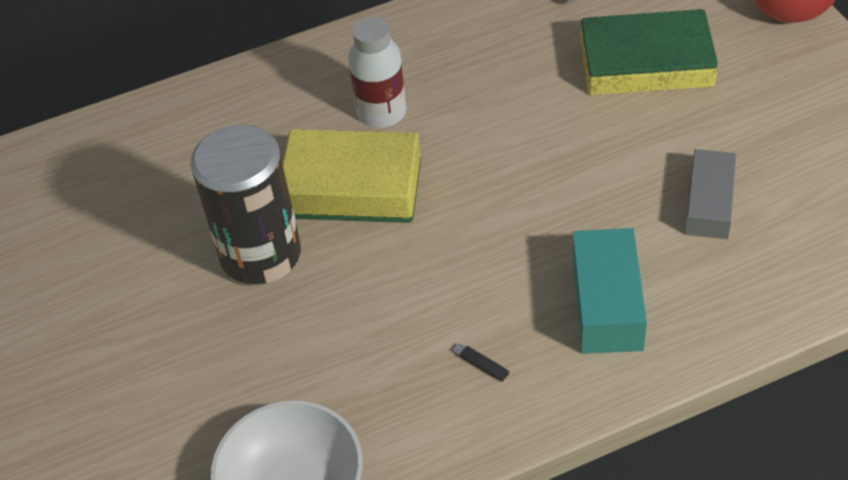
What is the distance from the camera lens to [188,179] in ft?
3.698

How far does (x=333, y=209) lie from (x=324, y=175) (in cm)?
2.8

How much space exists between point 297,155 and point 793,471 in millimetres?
1045

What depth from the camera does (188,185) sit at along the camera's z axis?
112.3cm

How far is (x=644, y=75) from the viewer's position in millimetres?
1138

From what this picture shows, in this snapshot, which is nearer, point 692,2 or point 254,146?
point 254,146

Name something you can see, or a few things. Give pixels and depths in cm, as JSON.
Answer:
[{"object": "can", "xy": [247, 203], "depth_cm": 97.0}, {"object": "sponge", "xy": [352, 175], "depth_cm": 107.1}]

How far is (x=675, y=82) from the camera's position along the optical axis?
45.08 inches

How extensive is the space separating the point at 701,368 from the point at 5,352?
0.530 metres

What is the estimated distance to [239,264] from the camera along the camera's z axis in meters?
1.028

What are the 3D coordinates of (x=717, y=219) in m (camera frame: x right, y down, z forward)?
(0.228, -0.016, 1.032)

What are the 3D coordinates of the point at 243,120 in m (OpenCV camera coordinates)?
(-0.158, -0.105, 1.166)

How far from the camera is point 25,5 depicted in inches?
100.97

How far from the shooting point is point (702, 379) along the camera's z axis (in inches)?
38.20

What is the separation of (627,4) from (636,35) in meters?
0.078

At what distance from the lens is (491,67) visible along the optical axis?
1186mm

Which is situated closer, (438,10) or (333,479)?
(333,479)

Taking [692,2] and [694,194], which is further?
[692,2]
